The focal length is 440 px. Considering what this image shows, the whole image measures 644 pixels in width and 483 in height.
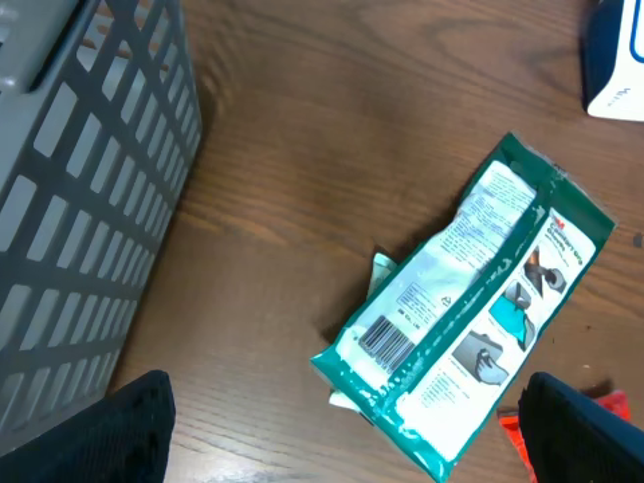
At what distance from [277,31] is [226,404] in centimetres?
35.5

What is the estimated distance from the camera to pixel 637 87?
1.283 feet

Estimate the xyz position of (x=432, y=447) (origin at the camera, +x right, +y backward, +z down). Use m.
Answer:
(0.086, -0.331, 0.159)

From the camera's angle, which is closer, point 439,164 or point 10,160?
point 10,160

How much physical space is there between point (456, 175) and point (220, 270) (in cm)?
23.9

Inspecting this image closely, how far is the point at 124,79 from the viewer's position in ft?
0.649

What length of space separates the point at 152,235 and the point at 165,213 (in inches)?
0.93

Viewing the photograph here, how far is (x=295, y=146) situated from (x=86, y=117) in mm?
250

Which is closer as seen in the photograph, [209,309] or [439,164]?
[209,309]

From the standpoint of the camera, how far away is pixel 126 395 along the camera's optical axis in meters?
0.084

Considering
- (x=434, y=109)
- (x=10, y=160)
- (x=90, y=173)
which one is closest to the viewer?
(x=10, y=160)

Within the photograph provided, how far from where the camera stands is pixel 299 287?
388 millimetres

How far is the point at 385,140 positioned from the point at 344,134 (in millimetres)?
41

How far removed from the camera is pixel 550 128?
433 mm

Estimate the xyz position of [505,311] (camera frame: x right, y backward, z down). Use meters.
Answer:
(0.152, -0.354, 0.059)

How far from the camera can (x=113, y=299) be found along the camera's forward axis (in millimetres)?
273

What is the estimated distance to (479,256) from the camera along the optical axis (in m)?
0.364

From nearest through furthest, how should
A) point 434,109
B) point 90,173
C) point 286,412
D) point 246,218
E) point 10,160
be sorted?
point 10,160, point 90,173, point 286,412, point 246,218, point 434,109

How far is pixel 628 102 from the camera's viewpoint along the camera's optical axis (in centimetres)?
41.1

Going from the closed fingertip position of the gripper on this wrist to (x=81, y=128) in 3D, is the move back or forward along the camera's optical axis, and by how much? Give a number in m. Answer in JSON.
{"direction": "forward", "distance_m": 0.081}

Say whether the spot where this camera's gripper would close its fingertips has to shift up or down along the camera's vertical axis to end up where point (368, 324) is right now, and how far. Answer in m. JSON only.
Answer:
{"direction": "down", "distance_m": 0.032}

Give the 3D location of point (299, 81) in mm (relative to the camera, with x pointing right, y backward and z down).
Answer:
(-21, -428, -157)

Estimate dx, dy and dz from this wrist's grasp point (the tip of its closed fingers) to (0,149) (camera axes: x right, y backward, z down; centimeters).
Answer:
(-10.2, -4.2, -6.2)

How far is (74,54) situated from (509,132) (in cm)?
39.2

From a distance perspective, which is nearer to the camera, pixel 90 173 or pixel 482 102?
pixel 90 173

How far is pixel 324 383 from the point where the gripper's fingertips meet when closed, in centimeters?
29.2

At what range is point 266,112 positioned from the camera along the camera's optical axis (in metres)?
0.419
